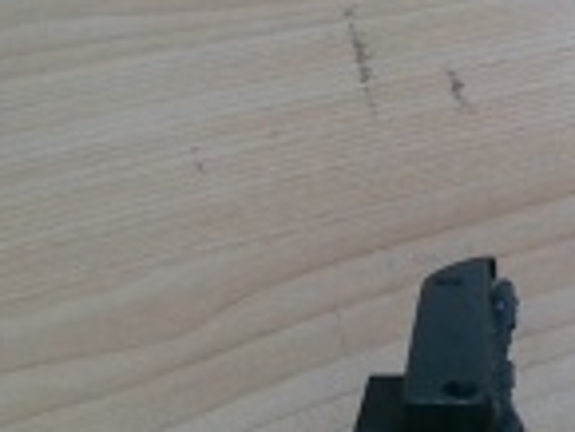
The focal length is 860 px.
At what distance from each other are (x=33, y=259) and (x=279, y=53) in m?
0.08

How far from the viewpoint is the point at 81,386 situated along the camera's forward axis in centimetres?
17.8

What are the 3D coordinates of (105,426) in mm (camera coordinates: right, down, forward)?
(-33, 40, 171)

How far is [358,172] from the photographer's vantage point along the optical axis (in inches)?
7.80

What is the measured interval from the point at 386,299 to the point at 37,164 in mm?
95

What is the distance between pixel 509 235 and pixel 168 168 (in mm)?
82

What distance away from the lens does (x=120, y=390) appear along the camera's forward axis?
17.5cm

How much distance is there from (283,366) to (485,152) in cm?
6.7

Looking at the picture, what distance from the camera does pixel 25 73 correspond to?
245mm

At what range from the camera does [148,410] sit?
6.73 inches

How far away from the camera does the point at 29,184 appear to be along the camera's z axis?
218 mm

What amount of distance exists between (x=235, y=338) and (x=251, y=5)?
106 millimetres

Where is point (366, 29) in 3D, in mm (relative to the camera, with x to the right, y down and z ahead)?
(21, -48, 229)

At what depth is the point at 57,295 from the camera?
19.4cm

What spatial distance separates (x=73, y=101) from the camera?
0.23 m

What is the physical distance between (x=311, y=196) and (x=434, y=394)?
12.1 centimetres

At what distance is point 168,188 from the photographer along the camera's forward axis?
208 millimetres

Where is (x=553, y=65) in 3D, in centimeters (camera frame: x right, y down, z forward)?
(6.5, -3.7, 20.7)
